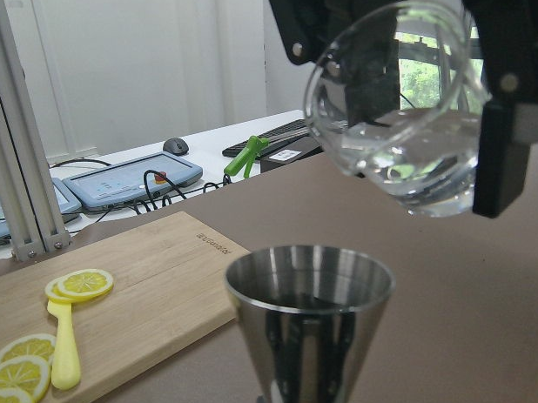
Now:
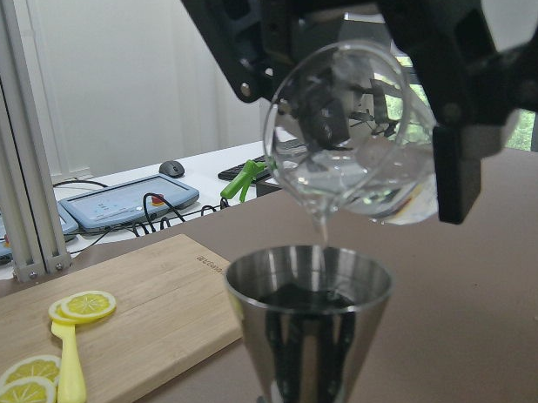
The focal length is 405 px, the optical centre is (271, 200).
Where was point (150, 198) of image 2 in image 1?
[152, 175]
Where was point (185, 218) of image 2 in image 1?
[187, 195]
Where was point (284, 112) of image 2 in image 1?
moved
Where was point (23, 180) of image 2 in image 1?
[17, 158]
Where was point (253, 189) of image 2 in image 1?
[257, 165]
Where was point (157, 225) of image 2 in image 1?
[158, 203]
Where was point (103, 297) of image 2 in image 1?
[100, 275]
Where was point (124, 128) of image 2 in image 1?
[130, 106]
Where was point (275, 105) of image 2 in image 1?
moved
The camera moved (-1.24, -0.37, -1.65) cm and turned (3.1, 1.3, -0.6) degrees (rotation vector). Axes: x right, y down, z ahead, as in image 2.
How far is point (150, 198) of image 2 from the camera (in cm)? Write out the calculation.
Same point in image 1: (152, 175)
Lens distortion: small
Corrected for the turn = (152, 175) rotated by (-3.1, -1.3, 0.6) degrees = (142, 196)
Disparity in x = 142 - 150 = -8 px, too small to triangulate
Depth ≈ 103.7 cm
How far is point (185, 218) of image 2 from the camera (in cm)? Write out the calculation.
Same point in image 1: (187, 195)
Lens distortion: small
Corrected for the turn = (187, 195) rotated by (-3.1, -1.3, 0.6) degrees = (177, 216)
Disparity in x = 177 - 185 = -8 px, too small to triangulate
Depth ≈ 98.4 cm
